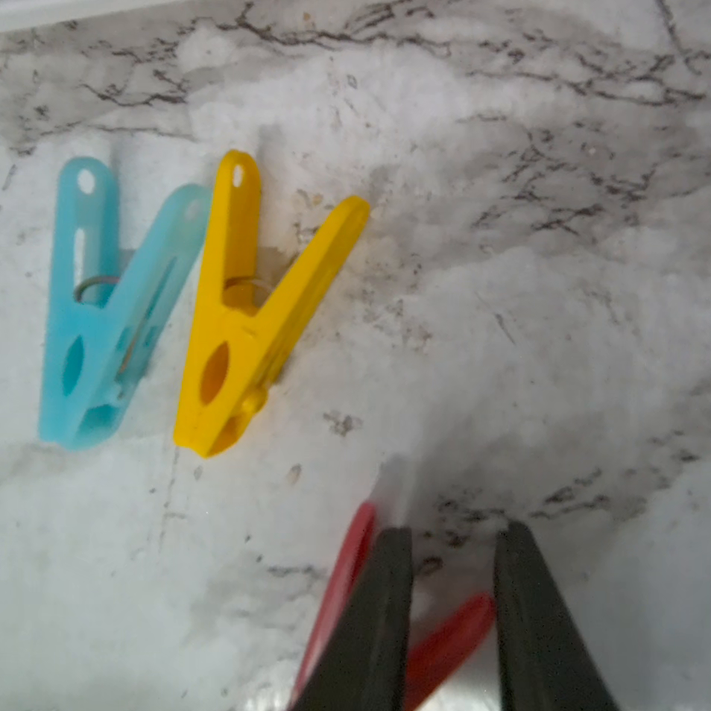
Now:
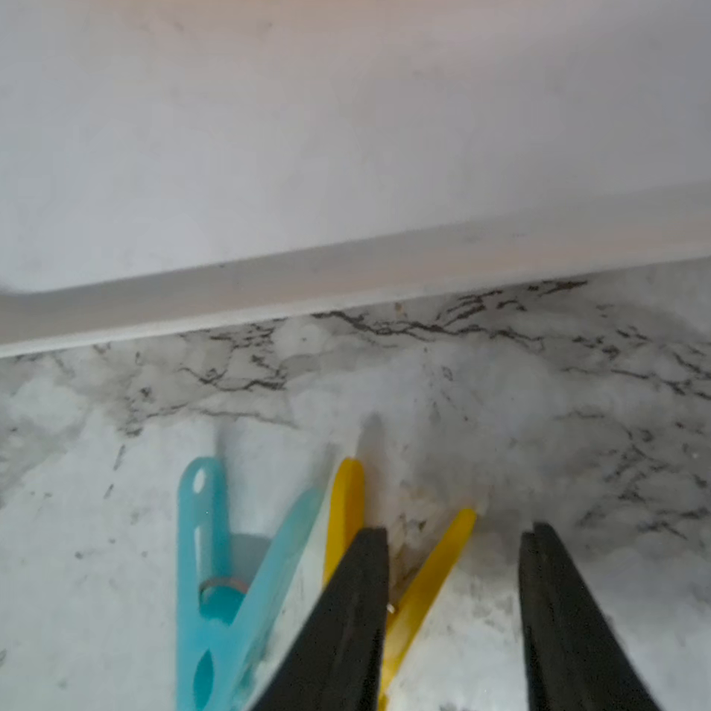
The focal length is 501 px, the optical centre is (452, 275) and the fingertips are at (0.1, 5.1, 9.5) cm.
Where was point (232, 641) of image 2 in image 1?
[104, 326]
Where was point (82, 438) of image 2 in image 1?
out of view
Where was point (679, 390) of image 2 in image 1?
[580, 90]
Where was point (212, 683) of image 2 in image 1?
[81, 368]
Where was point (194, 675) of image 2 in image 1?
[64, 363]
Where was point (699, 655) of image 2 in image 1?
[584, 349]
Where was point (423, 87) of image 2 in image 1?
out of view
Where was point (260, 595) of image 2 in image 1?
[138, 282]
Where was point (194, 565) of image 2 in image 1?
[74, 264]
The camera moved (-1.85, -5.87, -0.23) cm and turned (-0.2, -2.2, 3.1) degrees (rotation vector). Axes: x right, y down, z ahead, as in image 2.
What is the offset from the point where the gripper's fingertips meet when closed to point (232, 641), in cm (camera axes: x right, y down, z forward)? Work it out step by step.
Match in image 1: (104, 326)
Lens distortion: small
Without the rotation = (104, 326) rotated by (0.2, 2.2, -3.1) degrees = (135, 341)
Shift in y = 341 − 641 = -300 px
Pixels from centre = 341 − 275 = 66 px
Depth = (focal length × move down − pixels from centre × move ahead) ÷ shift = (501 × (-5.87) − 66 × (-0.23)) ÷ (-300) = (-2940.87 − (-15.18)) ÷ (-300) = -2925.69 ÷ (-300) = 9.8 cm
Right of the camera ≈ -4.3 cm
Down from the camera ≈ 6.6 cm
Offset = (right, down, depth) − fingertips = (-4.3, 6.6, 9.8) − (0.1, 5.1, 9.5) = (-4.4, 1.5, 0.3) cm
Between the fingers? maybe
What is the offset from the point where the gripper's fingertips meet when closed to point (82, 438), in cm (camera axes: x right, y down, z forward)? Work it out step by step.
Match in image 1: out of view, so can't triangulate
Depth by eye ≈ 12.6 cm
Right of the camera ≈ -9.3 cm
Down from the camera ≈ 3.8 cm
Offset = (right, down, depth) − fingertips = (-9.3, 3.8, 12.6) − (0.1, 5.1, 9.5) = (-9.4, -1.3, 3.1) cm
Between the fingers? no
